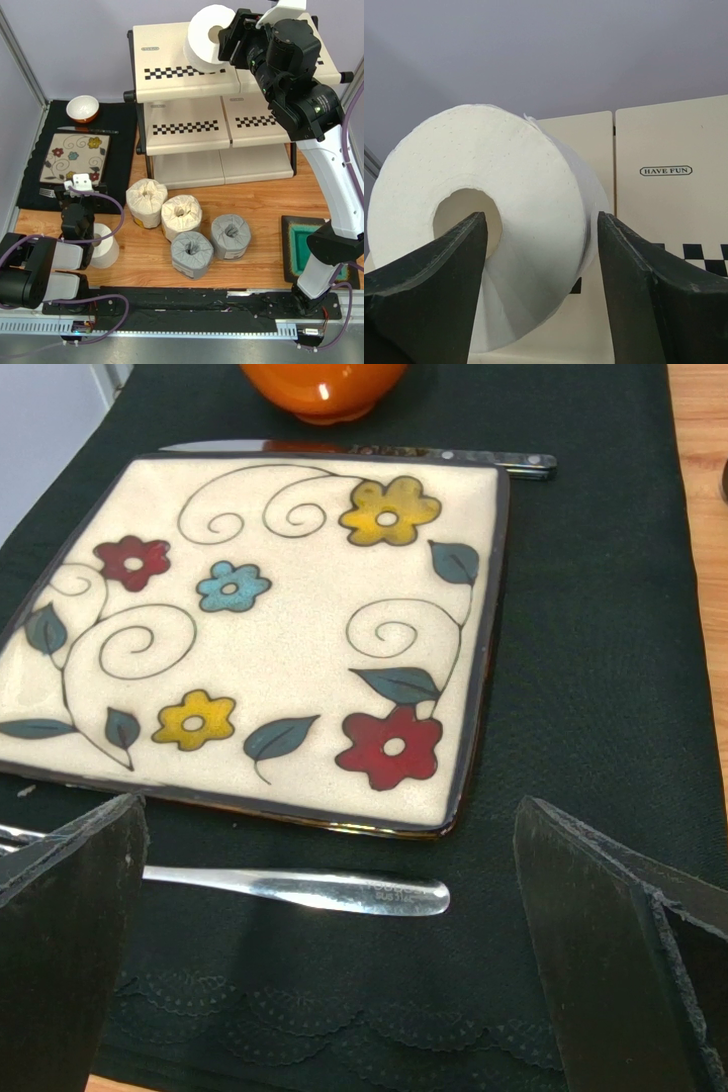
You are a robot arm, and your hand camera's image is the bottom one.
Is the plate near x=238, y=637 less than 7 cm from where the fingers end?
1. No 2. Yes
1. No

